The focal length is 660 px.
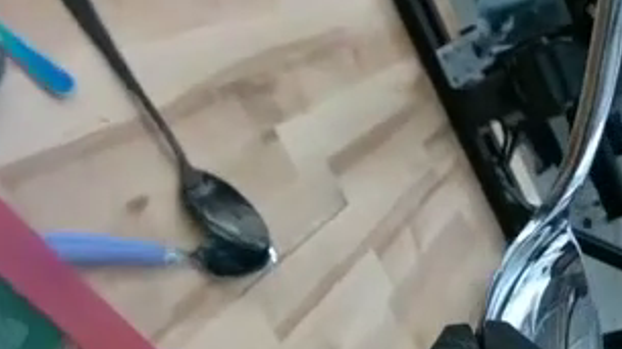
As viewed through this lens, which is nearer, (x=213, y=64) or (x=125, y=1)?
(x=125, y=1)

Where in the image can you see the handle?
(616, 5)

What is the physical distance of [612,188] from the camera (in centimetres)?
122.4

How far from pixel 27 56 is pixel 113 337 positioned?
175 millimetres

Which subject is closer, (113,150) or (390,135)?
(113,150)

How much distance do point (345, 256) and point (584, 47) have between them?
390 millimetres

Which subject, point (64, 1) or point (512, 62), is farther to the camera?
point (512, 62)

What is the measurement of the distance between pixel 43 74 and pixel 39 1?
0.049m

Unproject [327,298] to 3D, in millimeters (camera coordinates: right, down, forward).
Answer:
(14, 97, 514)

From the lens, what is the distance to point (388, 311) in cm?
57.0

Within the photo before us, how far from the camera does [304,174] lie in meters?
0.549

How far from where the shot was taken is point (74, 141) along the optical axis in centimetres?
39.9

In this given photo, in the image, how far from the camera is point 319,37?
63.6cm

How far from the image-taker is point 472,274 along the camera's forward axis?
2.339ft

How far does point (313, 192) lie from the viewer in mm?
547

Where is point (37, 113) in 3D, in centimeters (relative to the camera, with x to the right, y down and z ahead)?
(-14.6, -3.2, 38.8)

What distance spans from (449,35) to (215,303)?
55.1cm

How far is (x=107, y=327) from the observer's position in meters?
0.305
